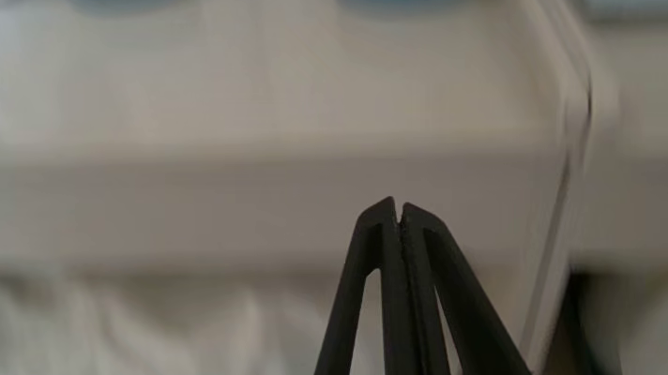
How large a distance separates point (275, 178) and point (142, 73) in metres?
0.145

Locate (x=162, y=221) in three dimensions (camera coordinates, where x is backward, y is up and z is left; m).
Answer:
(-0.405, -0.023, 0.113)

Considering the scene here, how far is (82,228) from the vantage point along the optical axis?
0.412m

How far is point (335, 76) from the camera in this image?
42.7 centimetres

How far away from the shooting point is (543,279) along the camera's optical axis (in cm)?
43.5

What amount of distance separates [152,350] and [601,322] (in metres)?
0.513

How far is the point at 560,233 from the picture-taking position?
40.2 cm

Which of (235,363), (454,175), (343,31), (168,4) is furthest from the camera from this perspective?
(235,363)

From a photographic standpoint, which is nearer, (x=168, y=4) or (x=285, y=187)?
(x=285, y=187)

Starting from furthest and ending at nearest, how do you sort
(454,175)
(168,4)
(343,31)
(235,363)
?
1. (235,363)
2. (168,4)
3. (343,31)
4. (454,175)

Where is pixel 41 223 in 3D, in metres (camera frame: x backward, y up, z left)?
(-0.411, -0.024, 0.195)

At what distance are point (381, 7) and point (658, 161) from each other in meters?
0.249

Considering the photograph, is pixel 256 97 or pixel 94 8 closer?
pixel 256 97

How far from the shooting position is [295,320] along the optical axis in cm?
63.0

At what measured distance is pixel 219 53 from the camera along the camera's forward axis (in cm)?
46.4

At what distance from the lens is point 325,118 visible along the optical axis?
0.387 m

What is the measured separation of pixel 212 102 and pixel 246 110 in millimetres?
27

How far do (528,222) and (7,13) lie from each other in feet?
1.550

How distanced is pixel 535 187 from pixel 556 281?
0.097 metres

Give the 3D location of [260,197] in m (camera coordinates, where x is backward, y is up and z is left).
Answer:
(-0.388, -0.006, 0.046)

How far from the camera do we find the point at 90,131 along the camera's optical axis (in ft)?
1.293

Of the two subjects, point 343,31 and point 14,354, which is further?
point 14,354

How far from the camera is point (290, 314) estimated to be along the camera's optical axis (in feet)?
2.065
